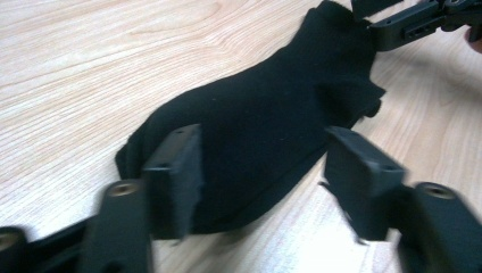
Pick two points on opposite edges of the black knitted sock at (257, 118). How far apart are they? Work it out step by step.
Physical size ≈ 8.7 cm
Edges: (230, 76), (297, 181)
Apparent size = √((297 - 230)² + (181 - 76)²) = 125 px
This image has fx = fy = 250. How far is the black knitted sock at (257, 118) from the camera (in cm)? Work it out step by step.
Depth = focal length × physical size / apparent size = 250 × 8.7 / 125 = 17.4 cm
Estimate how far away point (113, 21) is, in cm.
19.6
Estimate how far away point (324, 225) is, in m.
0.137
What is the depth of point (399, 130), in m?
0.197
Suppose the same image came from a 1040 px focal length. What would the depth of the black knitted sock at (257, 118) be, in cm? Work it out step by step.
Depth = focal length × physical size / apparent size = 1040 × 8.7 / 125 = 72.4 cm
